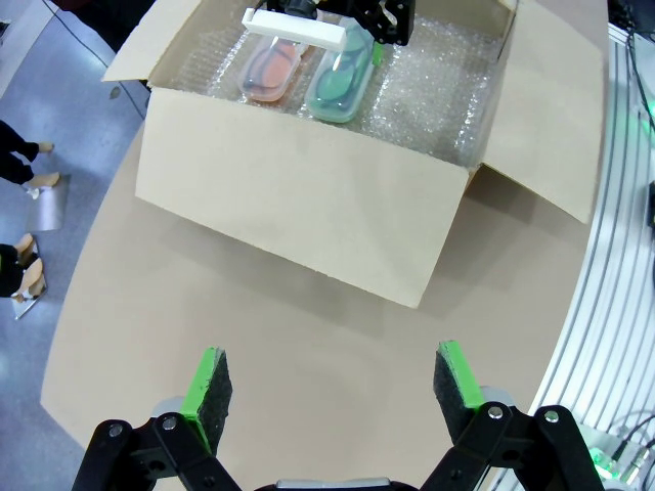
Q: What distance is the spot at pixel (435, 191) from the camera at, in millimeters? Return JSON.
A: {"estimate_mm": 298}
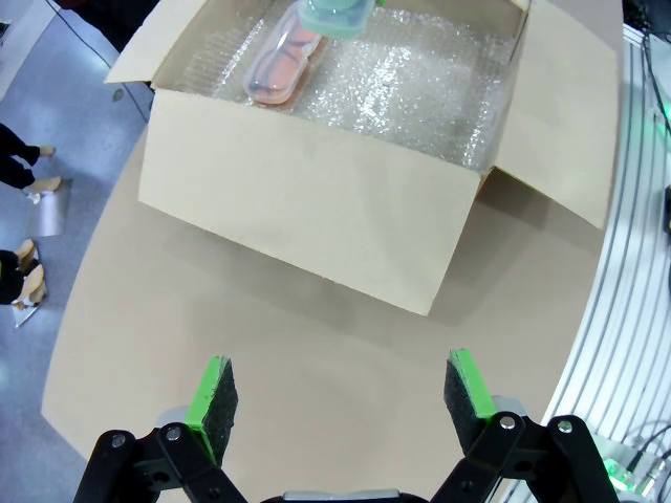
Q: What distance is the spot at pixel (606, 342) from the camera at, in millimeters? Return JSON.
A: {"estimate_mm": 346}
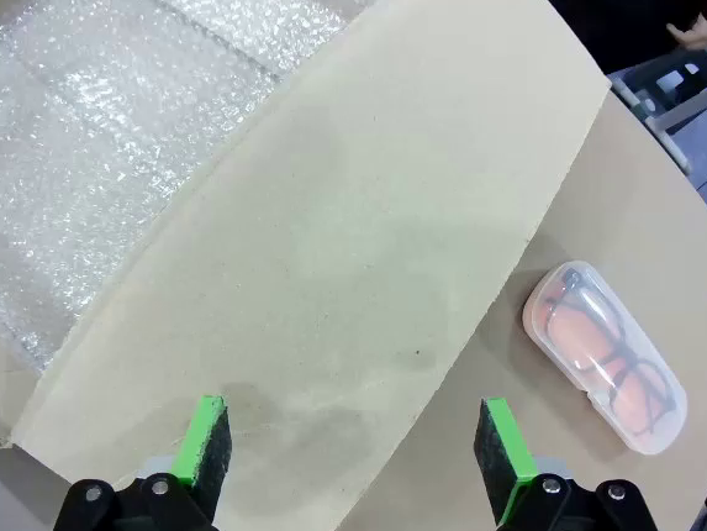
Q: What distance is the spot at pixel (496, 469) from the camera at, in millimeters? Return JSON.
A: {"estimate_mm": 106}
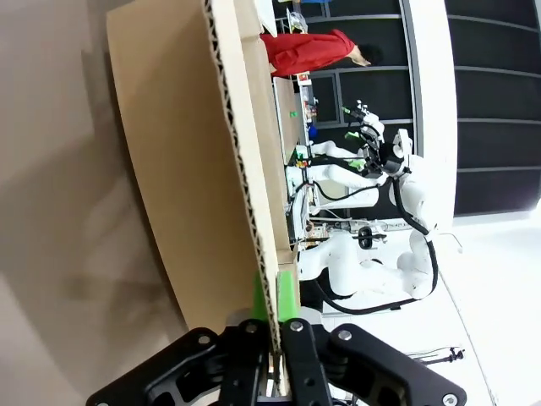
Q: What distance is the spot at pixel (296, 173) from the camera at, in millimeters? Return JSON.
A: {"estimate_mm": 2259}
